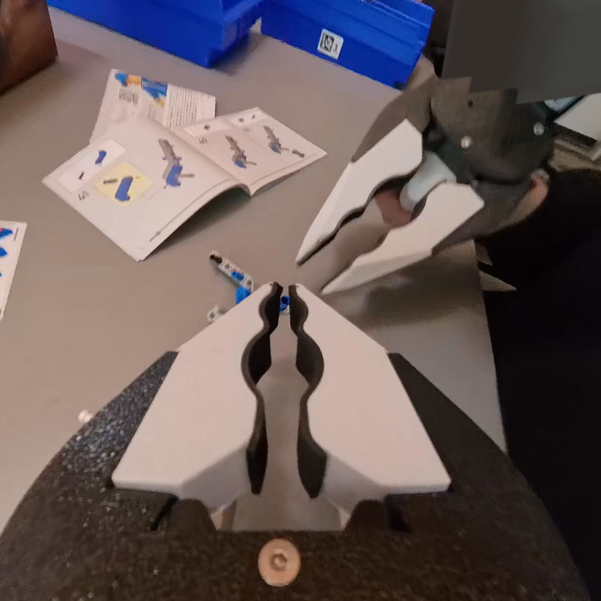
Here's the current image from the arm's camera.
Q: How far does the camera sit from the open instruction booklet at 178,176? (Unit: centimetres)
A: 26.9
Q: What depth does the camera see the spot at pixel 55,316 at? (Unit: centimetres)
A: 19.3
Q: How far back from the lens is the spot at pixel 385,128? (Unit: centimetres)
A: 21.0
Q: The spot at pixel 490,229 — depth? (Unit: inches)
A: 8.0
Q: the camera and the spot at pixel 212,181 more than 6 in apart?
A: yep
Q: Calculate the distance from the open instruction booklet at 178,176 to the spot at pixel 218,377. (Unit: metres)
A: 0.228
